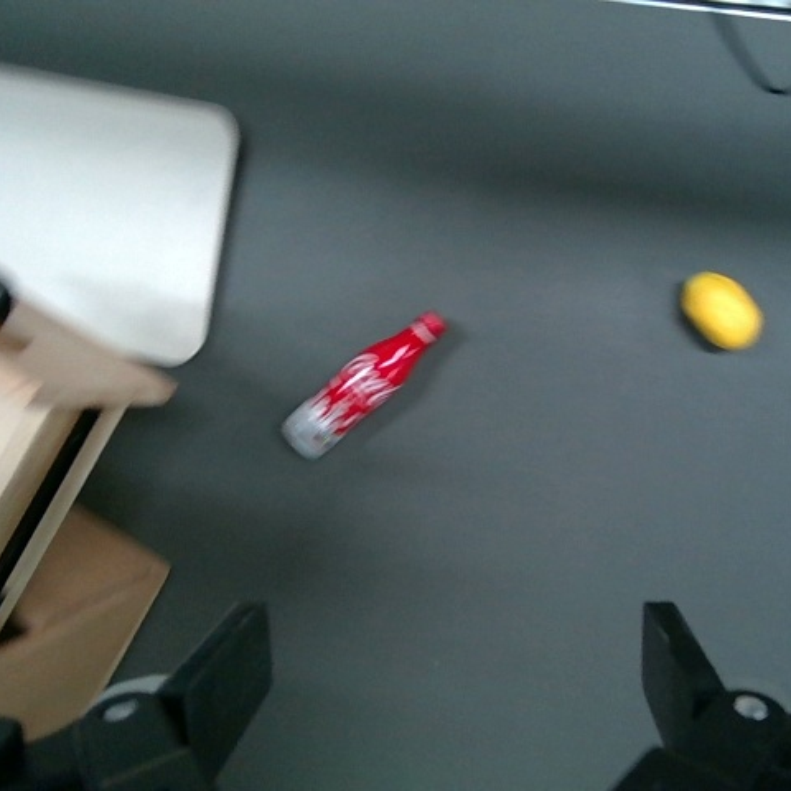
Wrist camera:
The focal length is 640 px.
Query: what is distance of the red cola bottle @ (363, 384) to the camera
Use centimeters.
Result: 63.6 cm.
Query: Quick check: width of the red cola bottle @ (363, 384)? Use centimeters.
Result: 5.1 cm.
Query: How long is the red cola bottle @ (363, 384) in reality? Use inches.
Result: 7.9 in.
